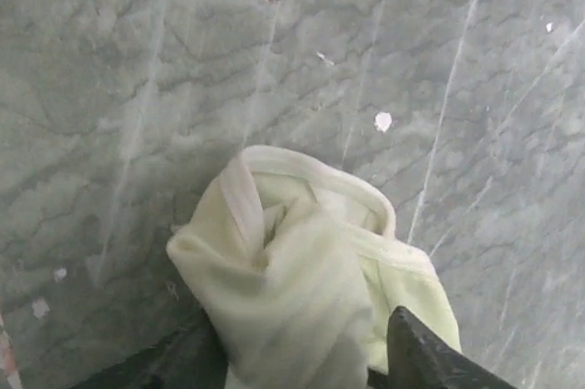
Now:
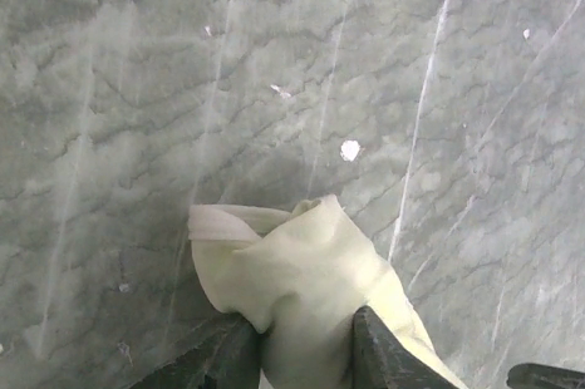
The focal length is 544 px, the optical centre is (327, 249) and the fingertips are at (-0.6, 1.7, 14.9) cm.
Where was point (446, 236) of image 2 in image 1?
[465, 213]
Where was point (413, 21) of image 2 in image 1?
[447, 6]
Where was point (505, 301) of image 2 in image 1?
[515, 284]
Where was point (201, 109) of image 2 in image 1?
[254, 69]
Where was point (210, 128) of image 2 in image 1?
[261, 87]
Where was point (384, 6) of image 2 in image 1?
out of view
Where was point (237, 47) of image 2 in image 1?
[290, 14]
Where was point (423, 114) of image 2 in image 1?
[451, 94]
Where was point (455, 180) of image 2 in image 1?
[476, 160]
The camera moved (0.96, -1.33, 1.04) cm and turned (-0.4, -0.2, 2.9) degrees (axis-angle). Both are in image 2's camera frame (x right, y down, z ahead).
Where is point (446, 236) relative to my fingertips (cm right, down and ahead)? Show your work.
Match in image 1: (465, 213)
Lens distortion: small
With the camera's turn undone = (465, 213) rotated by (0.4, 0.2, -2.9) degrees = (465, 202)
Shift in y = 202 - 236 = -34 px
Pixels from centre = 202 - 249 = -47 px
Depth = (focal length * move down - pixels from centre * move ahead) / shift = (544 * (-1.33) - (-47) * 1.04) / (-34) = (-723.52 - (-48.88)) / (-34) = -674.64 / (-34) = 19.8 cm
Right of the camera = (x - centre x) * depth / focal length = (446 - 327) * 19.8 / 544 = 4.3 cm
Down from the camera = (y - centre y) * depth / focal length = (236 - 249) * 19.8 / 544 = -0.5 cm
Offset = (right, down, depth) - fingertips = (4.3, -0.5, 19.8) - (-0.6, 1.7, 14.9) = (4.9, -2.2, 4.9) cm
Between the fingers? no
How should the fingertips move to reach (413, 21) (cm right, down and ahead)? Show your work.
Match in image 1: (447, 6)
Lens distortion: small
With the camera's turn undone = (447, 6) rotated by (0.4, 0.2, -2.9) degrees = (437, -5)
Shift in y = -5 - 21 = -26 px
Pixels from centre = -5 - 249 = -254 px
Depth = (focal length * move down - pixels from centre * move ahead) / shift = (544 * (-1.33) - (-254) * 1.04) / (-26) = (-723.52 - (-264.16)) / (-26) = -459.36 / (-26) = 17.7 cm
Right of the camera = (x - centre x) * depth / focal length = (413 - 327) * 17.7 / 544 = 2.8 cm
Down from the camera = (y - centre y) * depth / focal length = (21 - 249) * 17.7 / 544 = -7.4 cm
Offset = (right, down, depth) - fingertips = (2.8, -7.4, 17.7) - (-0.6, 1.7, 14.9) = (3.4, -9.1, 2.8) cm
Between the fingers? no
